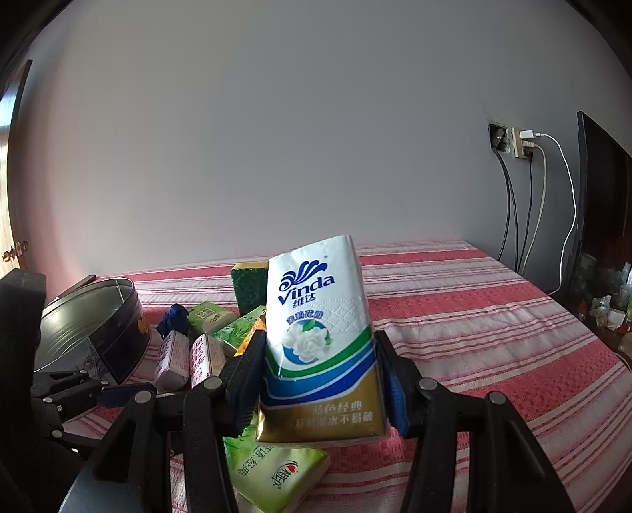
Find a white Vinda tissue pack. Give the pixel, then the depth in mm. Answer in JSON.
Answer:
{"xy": [320, 337], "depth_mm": 89}

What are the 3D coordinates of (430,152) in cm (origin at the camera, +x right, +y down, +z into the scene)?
(24.2, -22.4, 45.1)

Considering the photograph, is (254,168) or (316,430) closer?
(316,430)

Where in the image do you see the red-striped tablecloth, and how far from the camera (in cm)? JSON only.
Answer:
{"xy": [495, 337], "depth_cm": 19.7}

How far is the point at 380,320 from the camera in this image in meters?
0.261

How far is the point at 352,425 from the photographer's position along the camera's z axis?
6.5 cm

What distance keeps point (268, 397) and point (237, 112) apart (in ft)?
1.671

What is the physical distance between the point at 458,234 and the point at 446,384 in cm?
44.6

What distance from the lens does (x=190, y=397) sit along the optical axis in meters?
0.060

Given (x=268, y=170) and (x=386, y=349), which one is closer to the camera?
(x=386, y=349)

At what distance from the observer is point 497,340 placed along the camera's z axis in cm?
19.2

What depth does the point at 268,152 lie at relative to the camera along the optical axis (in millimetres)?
455

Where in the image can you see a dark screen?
(604,205)

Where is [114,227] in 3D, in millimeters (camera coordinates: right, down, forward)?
(-542, -89, 496)

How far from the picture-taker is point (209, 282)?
408mm

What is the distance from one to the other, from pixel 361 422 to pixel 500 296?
31.4 cm

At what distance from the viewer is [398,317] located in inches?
10.29

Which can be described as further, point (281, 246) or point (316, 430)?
point (281, 246)

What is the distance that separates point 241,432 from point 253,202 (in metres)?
0.471

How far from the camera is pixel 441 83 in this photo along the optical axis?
394 millimetres
